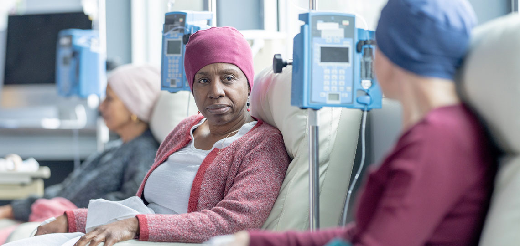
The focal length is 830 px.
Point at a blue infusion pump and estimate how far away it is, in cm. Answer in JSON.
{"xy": [332, 63], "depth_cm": 189.9}
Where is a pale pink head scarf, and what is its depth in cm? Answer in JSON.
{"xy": [137, 88], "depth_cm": 315.4}
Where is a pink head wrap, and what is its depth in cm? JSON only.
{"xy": [218, 52], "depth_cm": 230.7}
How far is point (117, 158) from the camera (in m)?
3.054
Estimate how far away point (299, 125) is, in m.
2.169
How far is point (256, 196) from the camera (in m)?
2.065
